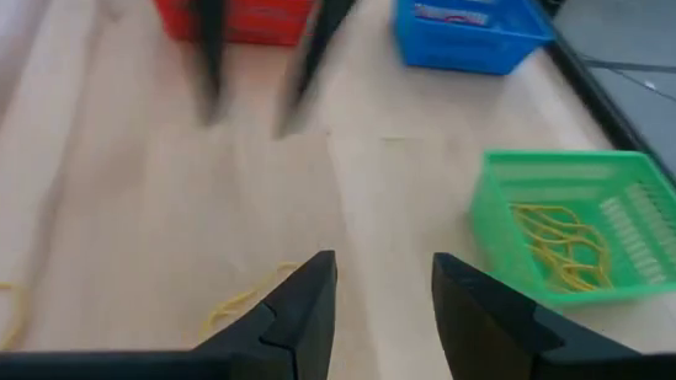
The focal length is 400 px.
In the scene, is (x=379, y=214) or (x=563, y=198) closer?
(x=379, y=214)

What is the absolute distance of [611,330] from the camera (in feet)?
0.91

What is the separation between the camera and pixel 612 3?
113.16 inches

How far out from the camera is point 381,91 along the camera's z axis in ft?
1.27

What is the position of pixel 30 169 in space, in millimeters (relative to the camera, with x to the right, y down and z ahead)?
(-205, -14, 269)

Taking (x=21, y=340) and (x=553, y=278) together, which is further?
(x=553, y=278)

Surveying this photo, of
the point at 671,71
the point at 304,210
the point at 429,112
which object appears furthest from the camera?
the point at 671,71

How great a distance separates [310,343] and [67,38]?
0.39 m

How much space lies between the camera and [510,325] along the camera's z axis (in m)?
0.07

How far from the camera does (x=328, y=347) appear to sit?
93 mm

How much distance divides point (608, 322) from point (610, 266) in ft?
0.16

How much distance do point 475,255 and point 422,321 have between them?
7.2 cm

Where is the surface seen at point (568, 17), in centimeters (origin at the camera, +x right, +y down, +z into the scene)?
(150.3, -112.4, 257.3)

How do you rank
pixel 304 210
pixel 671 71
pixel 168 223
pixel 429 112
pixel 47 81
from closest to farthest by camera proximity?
pixel 168 223 → pixel 304 210 → pixel 47 81 → pixel 429 112 → pixel 671 71

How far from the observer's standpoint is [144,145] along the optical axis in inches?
11.70

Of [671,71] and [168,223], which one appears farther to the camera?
[671,71]

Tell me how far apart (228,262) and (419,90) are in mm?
254

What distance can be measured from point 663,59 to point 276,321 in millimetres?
3296

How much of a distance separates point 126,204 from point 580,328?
27.1cm

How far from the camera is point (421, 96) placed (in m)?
0.39

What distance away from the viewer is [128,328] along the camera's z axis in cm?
22.2

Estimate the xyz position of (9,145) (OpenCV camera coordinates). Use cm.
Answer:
(-22.4, -3.0, 27.6)

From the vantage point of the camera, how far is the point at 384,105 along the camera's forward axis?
0.38 meters
